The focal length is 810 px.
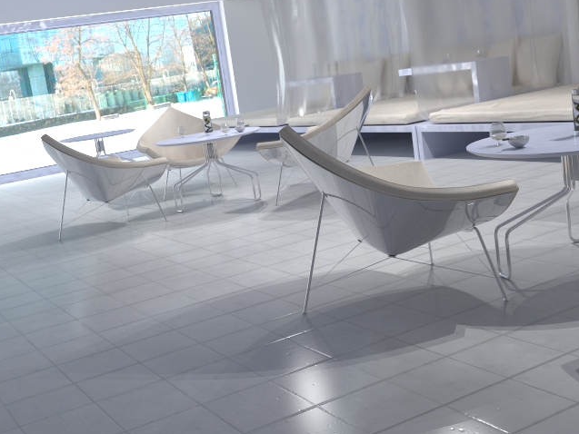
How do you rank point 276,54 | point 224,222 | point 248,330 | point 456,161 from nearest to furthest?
point 248,330
point 224,222
point 456,161
point 276,54

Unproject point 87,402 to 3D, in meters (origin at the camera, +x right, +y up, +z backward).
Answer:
(-0.66, -0.61, -2.63)

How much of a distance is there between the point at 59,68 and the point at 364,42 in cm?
513

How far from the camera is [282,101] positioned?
8.84 metres

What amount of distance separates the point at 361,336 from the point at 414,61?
175 inches

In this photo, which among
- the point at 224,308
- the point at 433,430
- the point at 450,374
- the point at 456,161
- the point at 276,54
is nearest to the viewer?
the point at 433,430

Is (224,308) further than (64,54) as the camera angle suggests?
No

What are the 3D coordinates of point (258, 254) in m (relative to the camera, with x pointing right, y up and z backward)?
(-0.17, -0.20, -4.38)

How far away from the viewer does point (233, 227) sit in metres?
5.22

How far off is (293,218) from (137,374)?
2543mm

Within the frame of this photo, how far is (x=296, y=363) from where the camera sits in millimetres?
2747

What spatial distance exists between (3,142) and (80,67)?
1657 mm

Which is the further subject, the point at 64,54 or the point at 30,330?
the point at 64,54

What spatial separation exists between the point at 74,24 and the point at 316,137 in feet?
20.1

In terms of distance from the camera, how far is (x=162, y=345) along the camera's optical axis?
3104 millimetres

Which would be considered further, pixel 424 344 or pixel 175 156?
pixel 175 156

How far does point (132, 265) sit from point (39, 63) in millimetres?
8267

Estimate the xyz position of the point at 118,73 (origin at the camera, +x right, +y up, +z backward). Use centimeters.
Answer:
(-270, 228, -1250)

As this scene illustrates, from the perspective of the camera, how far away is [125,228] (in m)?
5.73

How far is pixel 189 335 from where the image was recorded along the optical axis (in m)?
3.18

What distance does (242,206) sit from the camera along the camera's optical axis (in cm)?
596

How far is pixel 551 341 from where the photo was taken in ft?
8.74

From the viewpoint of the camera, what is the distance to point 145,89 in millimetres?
12773
